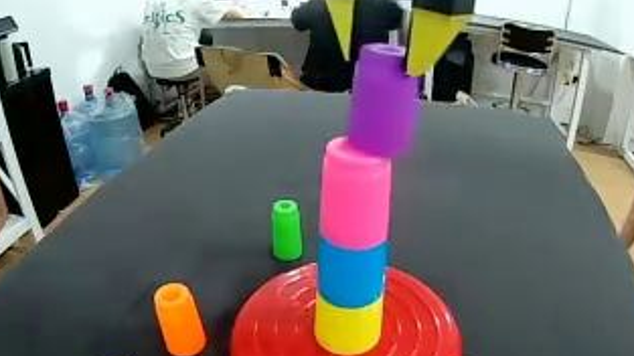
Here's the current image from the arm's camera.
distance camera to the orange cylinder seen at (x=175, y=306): 0.289 m
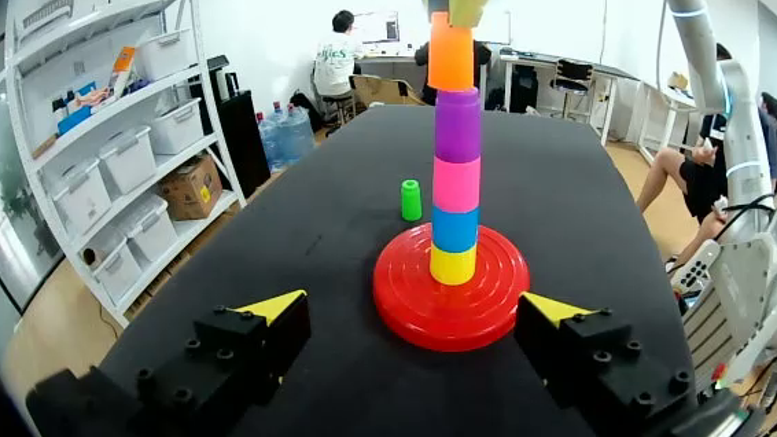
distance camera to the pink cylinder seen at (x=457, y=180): 0.220 m
